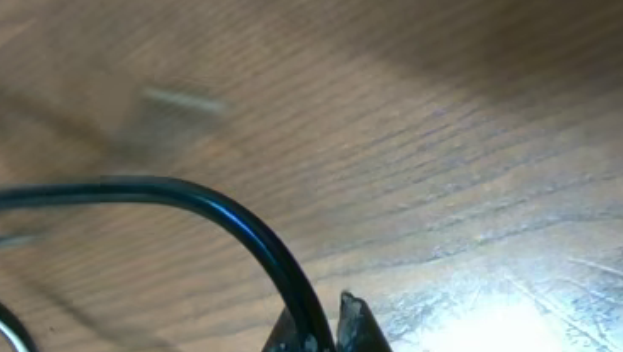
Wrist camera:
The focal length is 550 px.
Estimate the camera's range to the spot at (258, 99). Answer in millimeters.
217 mm
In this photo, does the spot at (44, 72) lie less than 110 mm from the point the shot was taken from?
No
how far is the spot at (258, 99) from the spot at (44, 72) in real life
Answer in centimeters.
11.7 cm
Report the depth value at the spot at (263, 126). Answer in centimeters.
21.7 cm
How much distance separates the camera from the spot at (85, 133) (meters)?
0.254 m
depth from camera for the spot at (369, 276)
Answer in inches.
8.1 in
